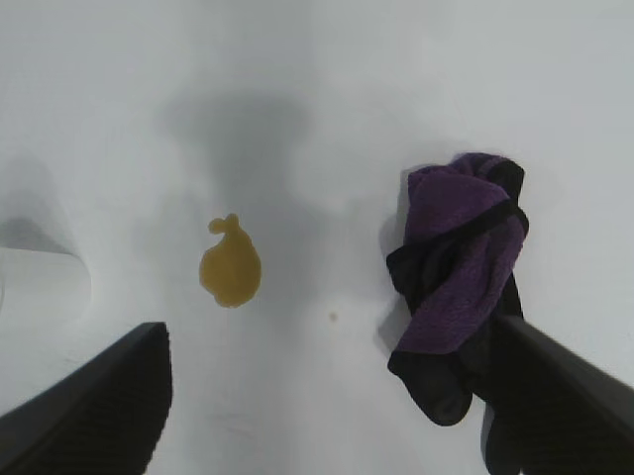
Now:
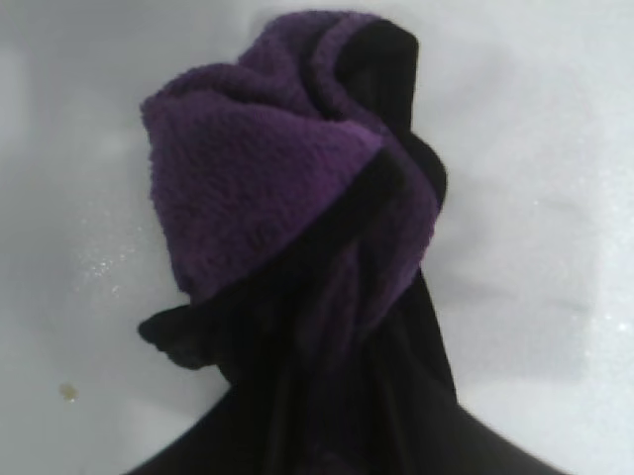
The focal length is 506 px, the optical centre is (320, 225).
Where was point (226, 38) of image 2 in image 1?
[434, 161]
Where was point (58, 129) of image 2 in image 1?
[353, 192]
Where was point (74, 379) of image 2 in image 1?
[336, 309]
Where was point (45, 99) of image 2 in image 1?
[350, 180]
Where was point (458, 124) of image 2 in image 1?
[536, 203]
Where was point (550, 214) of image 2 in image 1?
[580, 247]
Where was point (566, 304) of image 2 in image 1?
[588, 293]
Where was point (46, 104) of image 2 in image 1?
[350, 182]
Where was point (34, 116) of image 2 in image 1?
[344, 186]
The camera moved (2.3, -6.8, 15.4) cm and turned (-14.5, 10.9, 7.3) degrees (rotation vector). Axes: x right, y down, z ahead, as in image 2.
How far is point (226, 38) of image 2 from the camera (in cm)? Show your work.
Match in image 1: (434, 161)
Lens distortion: small
Corrected for the turn = (434, 161) rotated by (14.5, -10.9, -7.3) degrees = (322, 18)
Shift in x = 322 - 226 = 96 px
Pixels from centre = 322 - 320 = 2 px
Depth = (focal length × move right - pixels from centre × move ahead) / shift = (506 × 2.3 - 2 × 15.4) / 96 = (1163.8 - 30.8) / 96 = 1133 / 96 = 11.8 cm
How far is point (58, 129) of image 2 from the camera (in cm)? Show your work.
Match in image 1: (353, 192)
Lens distortion: small
Corrected for the turn = (353, 192) rotated by (14.5, -10.9, -7.3) degrees = (242, 60)
Shift in x = 242 - 58 = 184 px
Pixels from centre = 242 - 320 = -78 px
Depth = (focal length × move right - pixels from centre × move ahead) / shift = (506 × 2.3 - (-78) × 15.4) / 184 = (1163.8 - (-1201.2)) / 184 = 2365 / 184 = 12.9 cm
